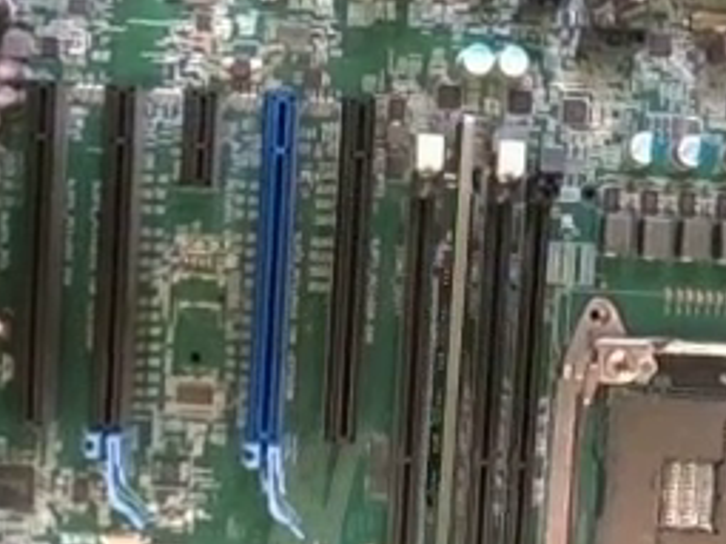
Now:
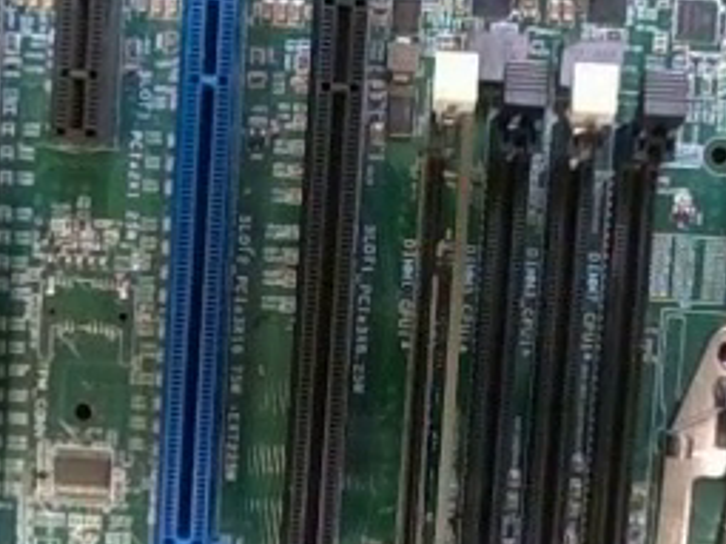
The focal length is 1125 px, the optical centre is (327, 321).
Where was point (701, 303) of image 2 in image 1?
[579, 284]
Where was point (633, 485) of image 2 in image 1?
[539, 398]
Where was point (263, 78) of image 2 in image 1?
[308, 147]
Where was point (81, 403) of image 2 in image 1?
[194, 351]
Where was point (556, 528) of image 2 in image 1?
[492, 424]
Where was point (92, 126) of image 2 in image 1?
[208, 178]
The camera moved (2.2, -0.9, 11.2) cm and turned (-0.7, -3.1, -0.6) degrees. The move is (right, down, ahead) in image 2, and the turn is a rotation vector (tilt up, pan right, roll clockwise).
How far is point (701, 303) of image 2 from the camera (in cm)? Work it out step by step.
Match in image 1: (579, 284)
Lens distortion: small
Corrected for the turn = (579, 284) rotated by (0.7, 3.1, 0.6) degrees = (644, 273)
Disparity in x = 644 − 701 = -57 px
Pixels from centre = 644 − 327 = 317 px
Depth = (focal length × move right − pixels from centre × move ahead) / disparity = (1125 × 2.2 − 317 × 11.2) / (-57) = (2475 − 3550.4) / (-57) = -1075.4 / (-57) = 18.9 cm
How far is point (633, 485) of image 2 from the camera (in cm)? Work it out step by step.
Match in image 1: (539, 398)
Lens distortion: small
Corrected for the turn = (539, 398) rotated by (0.7, 3.1, 0.6) degrees = (602, 388)
Disparity in y = 388 − 485 = -97 px
Pixels from centre = 388 − 321 = 67 px
Depth = (focal length × move down − pixels from centre × move ahead) / disparity = (1125 × (-0.9) − 67 × 11.2) / (-97) = (-1012.5 − 750.4) / (-97) = -1762.9 / (-97) = 18.2 cm
